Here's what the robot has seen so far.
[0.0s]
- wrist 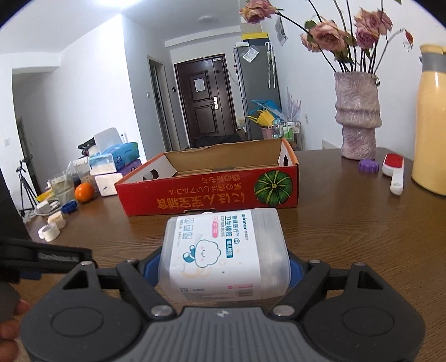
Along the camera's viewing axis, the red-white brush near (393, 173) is 328 millimetres out.
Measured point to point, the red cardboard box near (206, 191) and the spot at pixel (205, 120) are 4696 millimetres apart.
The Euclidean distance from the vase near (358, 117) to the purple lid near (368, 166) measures 134 millimetres.
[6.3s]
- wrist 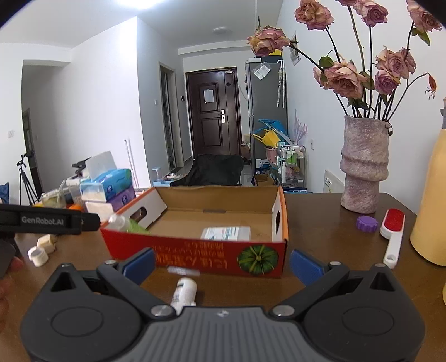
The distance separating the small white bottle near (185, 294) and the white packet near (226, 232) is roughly 134 millimetres.
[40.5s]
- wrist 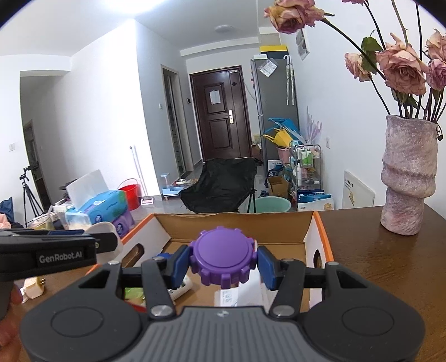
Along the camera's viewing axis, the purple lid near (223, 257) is 136 millimetres out.
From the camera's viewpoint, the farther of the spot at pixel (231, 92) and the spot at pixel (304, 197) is the spot at pixel (231, 92).
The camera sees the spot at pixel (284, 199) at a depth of 1960 millimetres.
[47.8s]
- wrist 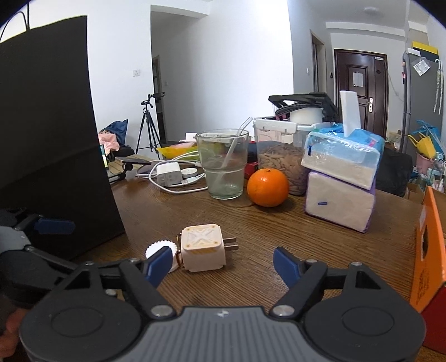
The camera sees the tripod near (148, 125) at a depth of 2211 millimetres.
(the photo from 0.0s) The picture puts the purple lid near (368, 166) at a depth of 393 millimetres.
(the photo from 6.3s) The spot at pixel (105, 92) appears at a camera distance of 2375 millimetres.
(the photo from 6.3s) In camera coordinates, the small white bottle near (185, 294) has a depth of 251 millimetres.
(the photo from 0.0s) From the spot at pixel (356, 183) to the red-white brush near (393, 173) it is 98 millimetres.
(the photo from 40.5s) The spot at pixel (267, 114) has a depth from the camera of 2684 millimetres.
